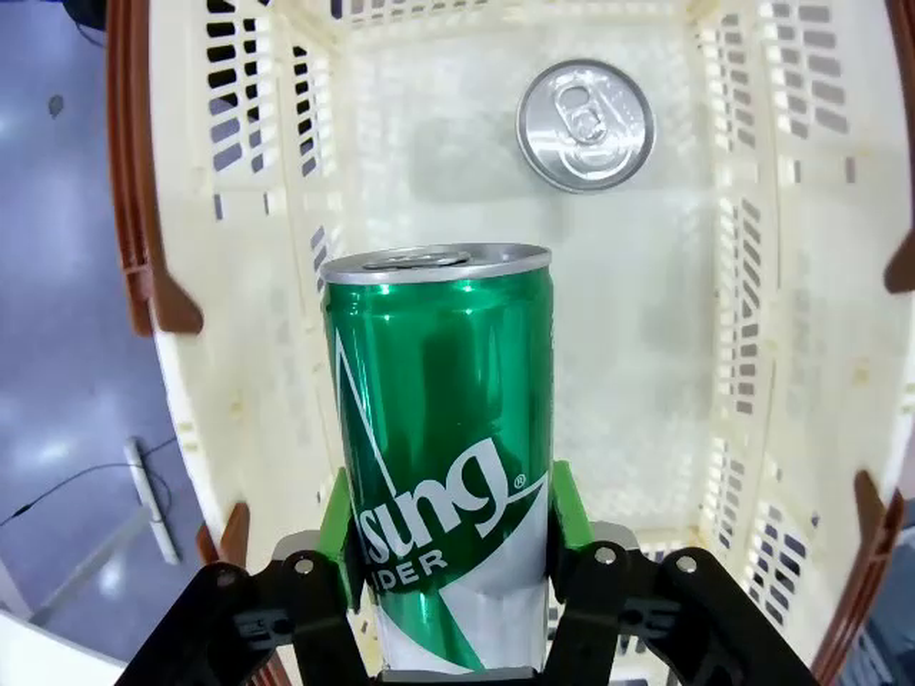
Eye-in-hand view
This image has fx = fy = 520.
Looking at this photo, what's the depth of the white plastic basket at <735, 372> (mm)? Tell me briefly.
The camera is 278 mm from the white plastic basket at <735, 372>.
